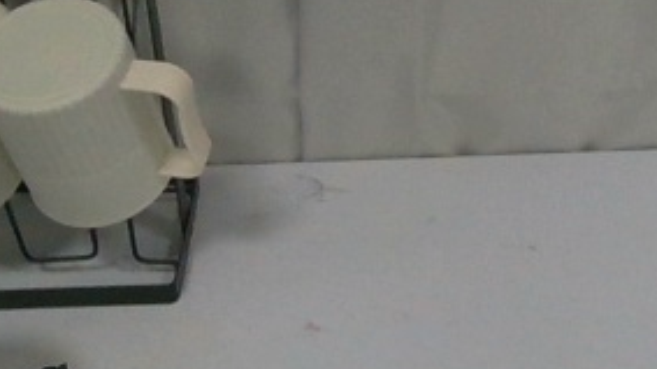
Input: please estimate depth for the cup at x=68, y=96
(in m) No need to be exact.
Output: 0.42
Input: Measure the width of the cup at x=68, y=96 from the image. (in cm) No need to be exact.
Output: 8
